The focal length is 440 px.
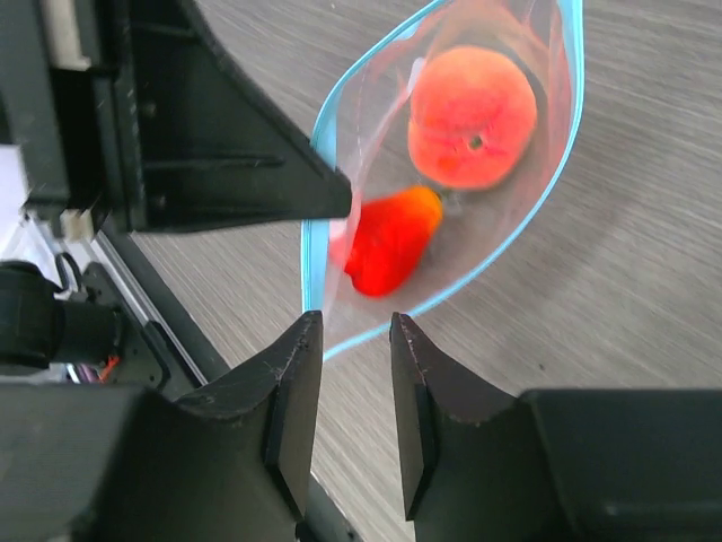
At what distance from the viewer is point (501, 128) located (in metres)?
0.25

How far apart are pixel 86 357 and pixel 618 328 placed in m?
0.45

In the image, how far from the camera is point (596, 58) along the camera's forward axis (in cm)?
27.9

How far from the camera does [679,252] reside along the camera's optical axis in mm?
237

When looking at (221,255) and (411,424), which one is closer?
(411,424)

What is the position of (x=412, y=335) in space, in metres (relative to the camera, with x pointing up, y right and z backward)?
(-0.017, 0.013, -0.118)

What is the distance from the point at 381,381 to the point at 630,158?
0.687 ft

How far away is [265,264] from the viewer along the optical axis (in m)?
0.39

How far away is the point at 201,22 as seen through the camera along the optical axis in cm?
12.5

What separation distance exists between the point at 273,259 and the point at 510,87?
0.23 m

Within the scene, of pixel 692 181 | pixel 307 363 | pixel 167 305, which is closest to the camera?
pixel 307 363

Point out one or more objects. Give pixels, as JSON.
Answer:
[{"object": "round orange-peach fruit", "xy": [472, 114]}]

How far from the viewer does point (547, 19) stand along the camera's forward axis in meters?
0.30

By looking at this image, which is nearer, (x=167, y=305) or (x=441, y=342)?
(x=441, y=342)

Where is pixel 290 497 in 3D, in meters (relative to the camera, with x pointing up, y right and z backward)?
(-0.043, -0.014, -0.084)

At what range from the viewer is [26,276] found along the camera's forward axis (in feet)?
1.21

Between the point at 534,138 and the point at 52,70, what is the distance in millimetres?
263

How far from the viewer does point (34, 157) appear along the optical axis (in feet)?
0.37
